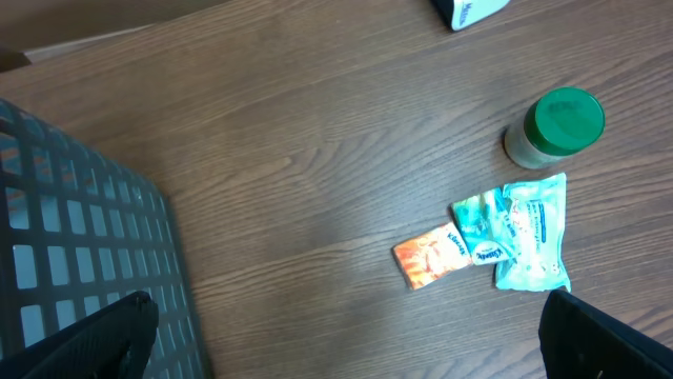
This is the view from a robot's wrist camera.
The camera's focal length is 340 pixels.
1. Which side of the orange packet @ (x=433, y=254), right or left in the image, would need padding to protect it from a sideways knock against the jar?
right
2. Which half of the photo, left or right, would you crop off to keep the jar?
left
